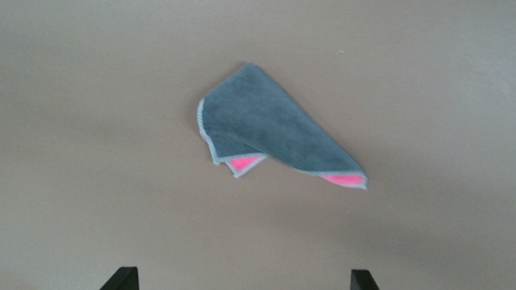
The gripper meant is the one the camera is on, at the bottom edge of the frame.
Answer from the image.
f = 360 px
The towel at pixel (249,121) — depth in centimetres?
=> About 46.1 cm
in gripper-cam coordinates, is the towel at pixel (249,121) an up move or a down move?
=> Up
